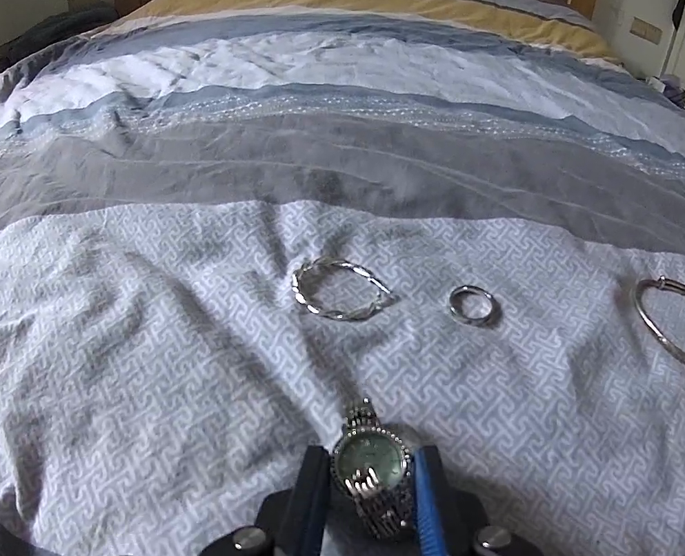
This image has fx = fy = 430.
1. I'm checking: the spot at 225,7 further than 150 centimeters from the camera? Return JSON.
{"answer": false}
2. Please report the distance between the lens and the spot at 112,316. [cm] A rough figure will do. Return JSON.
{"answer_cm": 16}
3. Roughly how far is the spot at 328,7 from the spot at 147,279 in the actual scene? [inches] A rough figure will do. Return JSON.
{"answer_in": 41}
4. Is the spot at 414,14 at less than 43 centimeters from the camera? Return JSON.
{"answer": false}
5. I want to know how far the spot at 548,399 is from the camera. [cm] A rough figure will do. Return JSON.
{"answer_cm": 14}
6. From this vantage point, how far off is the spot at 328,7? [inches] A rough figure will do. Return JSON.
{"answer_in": 37}
